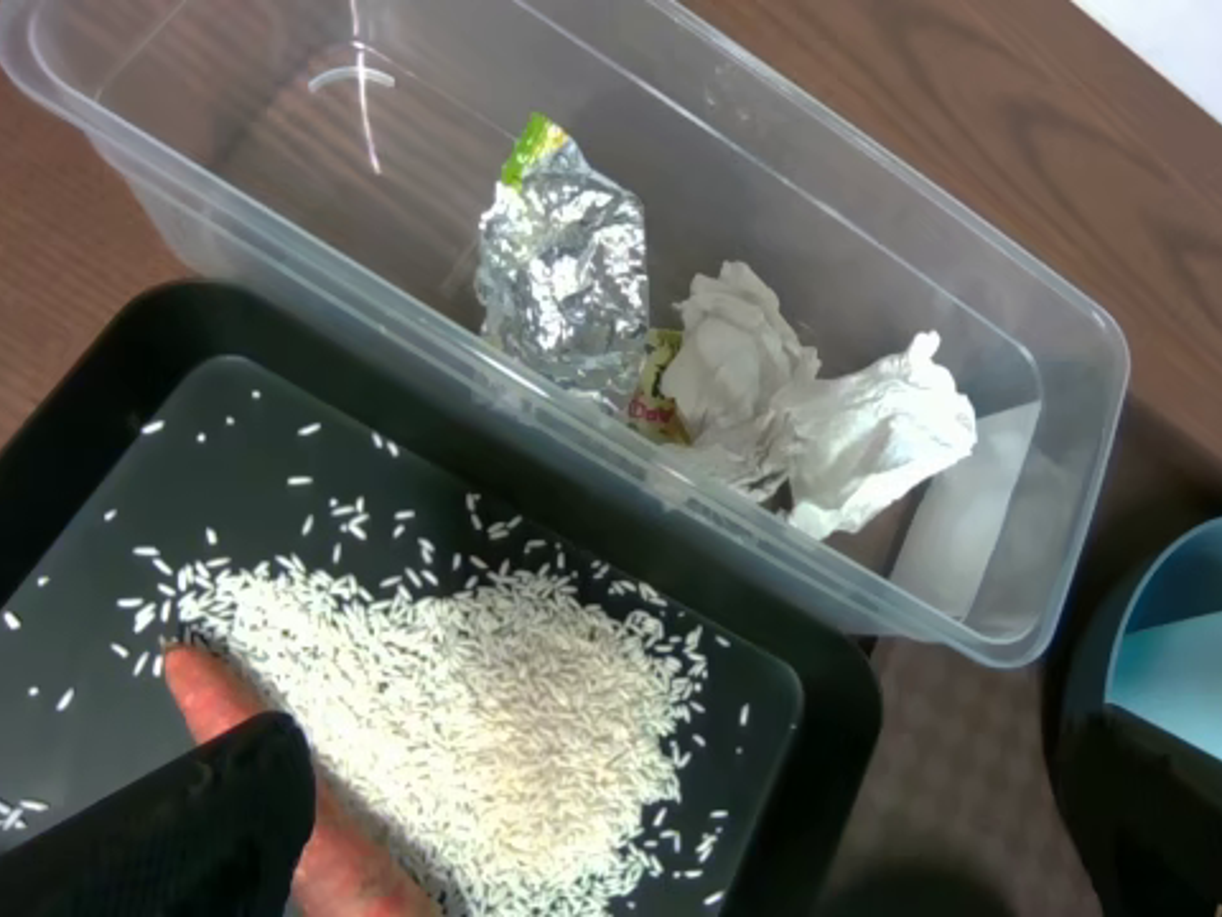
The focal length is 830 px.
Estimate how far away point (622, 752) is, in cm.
28.6
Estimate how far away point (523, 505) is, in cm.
29.4
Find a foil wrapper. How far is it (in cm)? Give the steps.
Location: (563, 220)
Edge pixels: (479, 253), (646, 269)
Span in pixels = sqrt((646 - 479)^2 + (269 - 253)^2) = 168 px
Actual span ≈ 5.8 cm
Distance from the camera = focal length * actual span / span in pixels = 830 * 5.8 / 168 = 28.7 cm
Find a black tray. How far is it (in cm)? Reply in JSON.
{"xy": [207, 357], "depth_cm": 27.1}
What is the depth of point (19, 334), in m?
0.26
